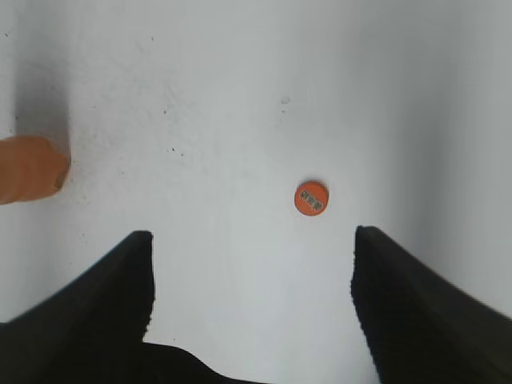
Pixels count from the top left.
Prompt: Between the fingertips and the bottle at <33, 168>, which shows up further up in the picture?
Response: the bottle at <33, 168>

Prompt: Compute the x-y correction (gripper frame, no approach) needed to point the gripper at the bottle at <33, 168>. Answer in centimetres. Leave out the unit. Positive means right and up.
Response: -18.5, -6.0

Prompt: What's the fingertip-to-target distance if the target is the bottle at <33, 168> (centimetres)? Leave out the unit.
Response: 29.2

